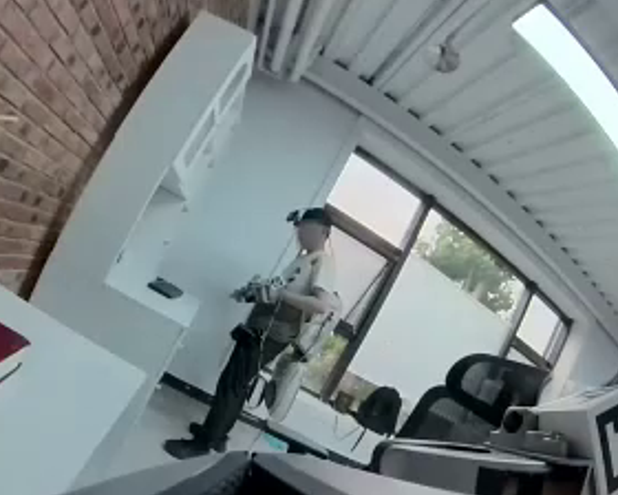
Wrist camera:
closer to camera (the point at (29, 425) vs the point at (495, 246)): the point at (29, 425)
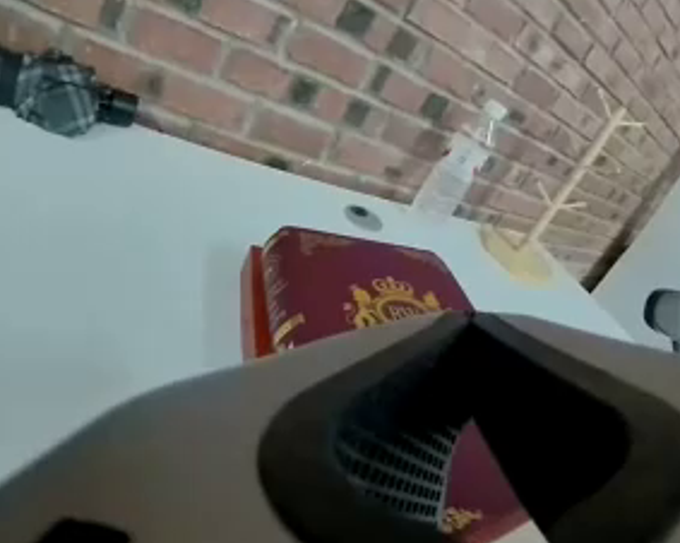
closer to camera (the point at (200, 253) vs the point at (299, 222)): the point at (200, 253)
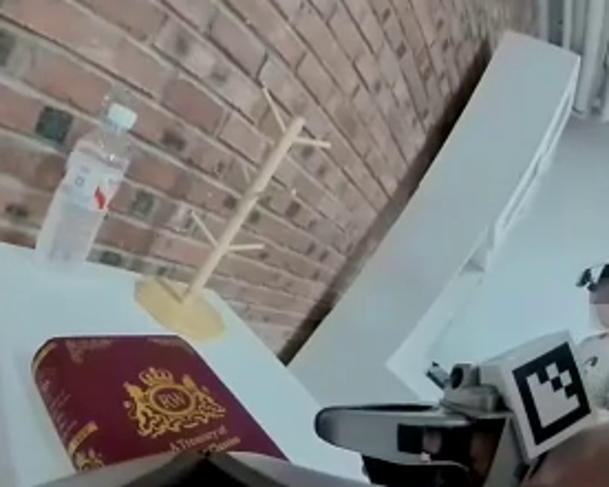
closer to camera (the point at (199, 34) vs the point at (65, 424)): the point at (65, 424)
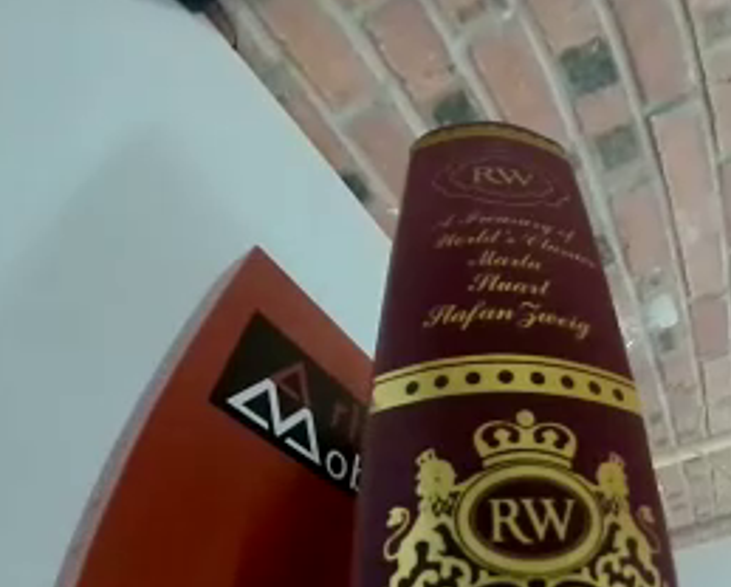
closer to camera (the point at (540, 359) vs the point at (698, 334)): the point at (540, 359)
